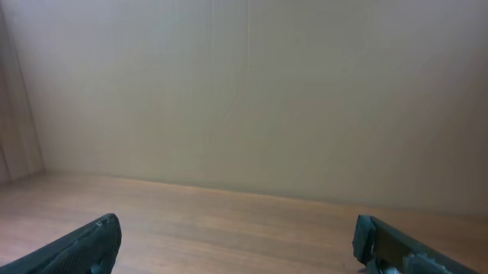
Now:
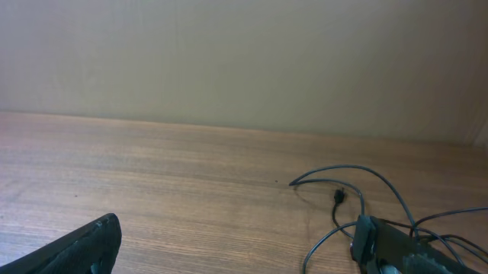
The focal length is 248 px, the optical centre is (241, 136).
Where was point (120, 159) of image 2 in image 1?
[195, 229]
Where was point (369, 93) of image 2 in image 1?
[441, 167]
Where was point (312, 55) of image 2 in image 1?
[373, 131]
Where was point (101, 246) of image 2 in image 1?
on the gripper
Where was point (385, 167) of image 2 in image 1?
[474, 258]
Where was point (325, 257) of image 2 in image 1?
out of view
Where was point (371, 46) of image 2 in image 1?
[437, 122]
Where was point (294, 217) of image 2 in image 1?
out of view
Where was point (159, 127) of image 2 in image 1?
[227, 196]
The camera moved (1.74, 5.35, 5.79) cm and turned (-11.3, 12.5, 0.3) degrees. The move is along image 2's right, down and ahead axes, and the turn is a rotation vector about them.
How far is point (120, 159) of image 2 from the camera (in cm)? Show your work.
Match in image 1: (195, 229)
Lens distortion: small
Without the rotation = (195, 229) rotated by (11.3, -12.5, -0.3) degrees = (140, 181)
Parallax in y = 181 - 159 = 22 px
Pixels from centre = 181 - 136 = 45 px
Depth = (focal length × move down - pixels from centre × move ahead) / parallax = (248 × 5.35 - 45 × 5.79) / 22 = (1326.8 - 260.55) / 22 = 1066.25 / 22 = 48.5 cm
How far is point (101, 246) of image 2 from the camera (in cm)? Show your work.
Match in image 1: it moves with the camera, so can't triangulate
Depth by eye ≈ 8.2 cm
